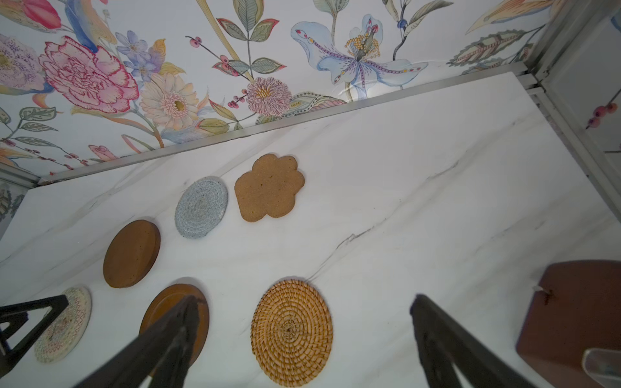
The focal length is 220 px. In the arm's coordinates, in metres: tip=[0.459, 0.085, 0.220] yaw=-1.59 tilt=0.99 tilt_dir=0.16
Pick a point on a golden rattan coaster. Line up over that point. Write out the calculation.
Golden rattan coaster: pixel (292, 321)
Where the gripper would land: (347, 312)
Gap right in the image ≈ -0.071 m
Gap up in the image ≈ -0.009 m
Image right, in the arm's axes = (cos(yaw), sin(yaw)) = (cos(-1.59), sin(-1.59)) = (-0.019, -1.000)
Image up, in the arm's axes = (-sin(yaw), cos(yaw)) = (1.000, -0.019)
Move = gap right × image right + gap up × image up = -0.071 × (-0.019, -1.000) + (-0.009) × (1.000, -0.019) = (-0.008, 0.071) m
Goal = tip + move = (0.459, 0.085) + (-0.008, 0.071) = (0.451, 0.156) m
Length of the move = √((-0.008)² + 0.071²) = 0.071 m
Lined up already (within 0.02 m)? 0.071 ≥ 0.02, so no
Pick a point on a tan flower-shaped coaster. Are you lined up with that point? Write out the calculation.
Tan flower-shaped coaster: pixel (268, 186)
Where the gripper would land: (347, 312)
Gap right in the image ≈ -0.115 m
Gap up in the image ≈ 0.174 m
Image right, in the arm's axes = (cos(yaw), sin(yaw)) = (cos(-1.59), sin(-1.59)) = (-0.019, -1.000)
Image up, in the arm's axes = (-sin(yaw), cos(yaw)) = (1.000, -0.019)
Move = gap right × image right + gap up × image up = -0.115 × (-0.019, -1.000) + 0.174 × (1.000, -0.019) = (0.176, 0.112) m
Goal = tip + move = (0.459, 0.085) + (0.176, 0.112) = (0.635, 0.197) m
Length of the move = √(0.176² + 0.112²) = 0.209 m
Lined up (within 0.02 m)? 0.209 ≥ 0.02, so no
